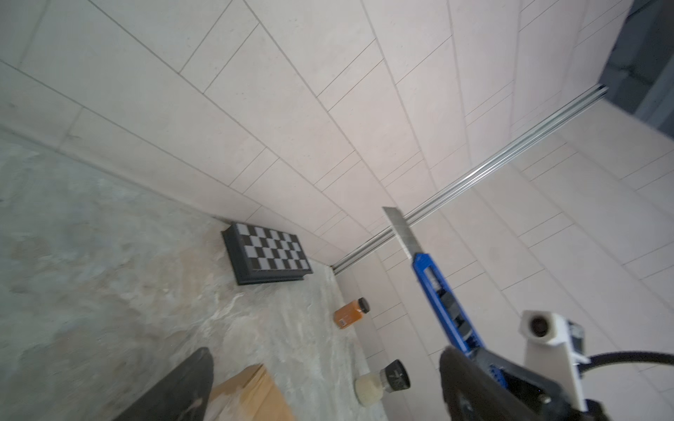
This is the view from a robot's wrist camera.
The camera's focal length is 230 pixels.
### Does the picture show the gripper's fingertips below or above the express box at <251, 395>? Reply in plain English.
In the picture, the gripper's fingertips are above the express box at <251, 395>.

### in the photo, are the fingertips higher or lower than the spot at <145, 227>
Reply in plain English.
The fingertips are lower in the photo.

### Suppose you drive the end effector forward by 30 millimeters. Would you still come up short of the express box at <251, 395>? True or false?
true

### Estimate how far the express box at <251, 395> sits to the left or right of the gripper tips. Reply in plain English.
Measured sideways from the fingers, the position of the express box at <251, 395> is 6 centimeters left.

